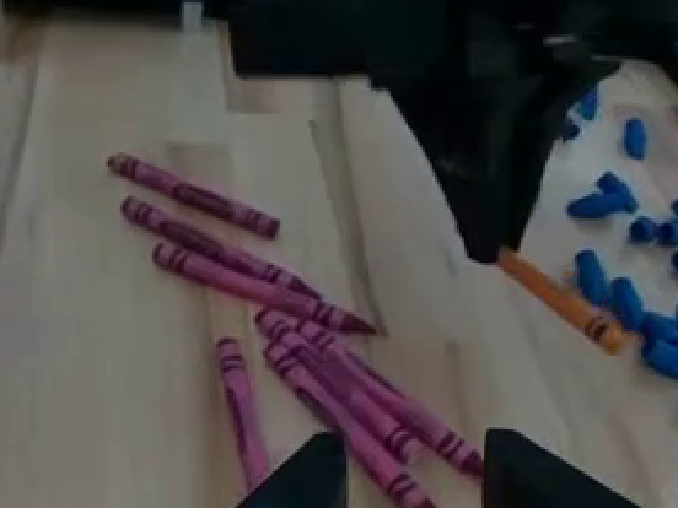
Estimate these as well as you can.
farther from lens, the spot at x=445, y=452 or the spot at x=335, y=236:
The spot at x=335, y=236.
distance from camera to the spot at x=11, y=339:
10.9 in.
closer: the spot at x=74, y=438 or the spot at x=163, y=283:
The spot at x=74, y=438.
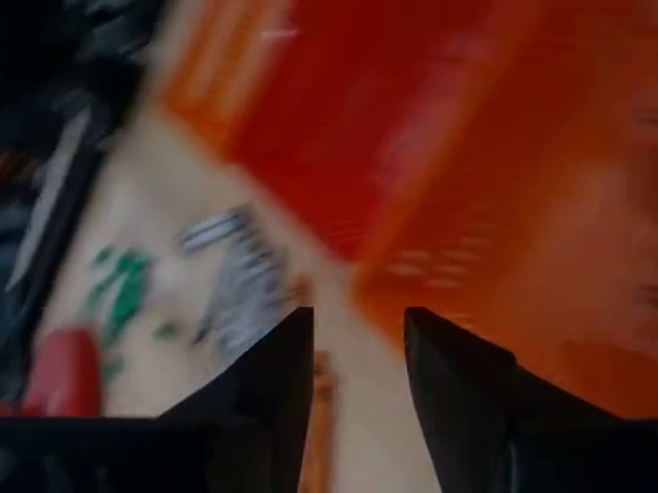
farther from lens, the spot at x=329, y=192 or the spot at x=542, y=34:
The spot at x=329, y=192.
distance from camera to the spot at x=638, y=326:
5.7 in.
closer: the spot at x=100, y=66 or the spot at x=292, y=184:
The spot at x=292, y=184.
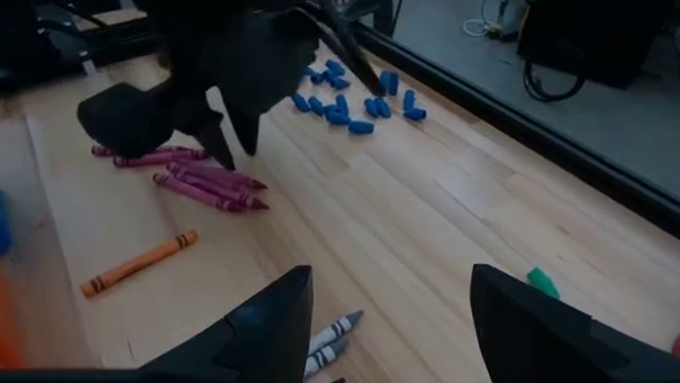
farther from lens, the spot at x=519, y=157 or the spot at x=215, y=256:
The spot at x=519, y=157.
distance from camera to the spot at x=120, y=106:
11.1 in.
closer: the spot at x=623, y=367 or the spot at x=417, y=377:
The spot at x=623, y=367.
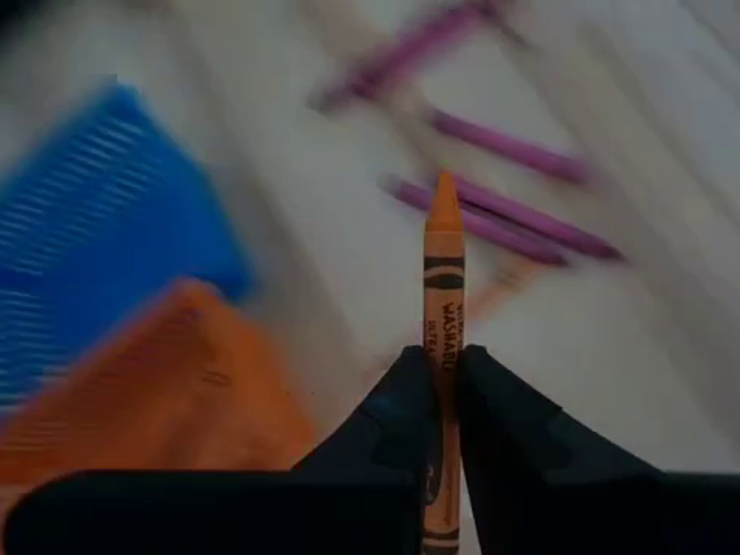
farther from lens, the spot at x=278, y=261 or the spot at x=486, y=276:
The spot at x=278, y=261.
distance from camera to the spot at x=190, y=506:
1.4 in.
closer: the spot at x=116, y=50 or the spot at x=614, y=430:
The spot at x=614, y=430.
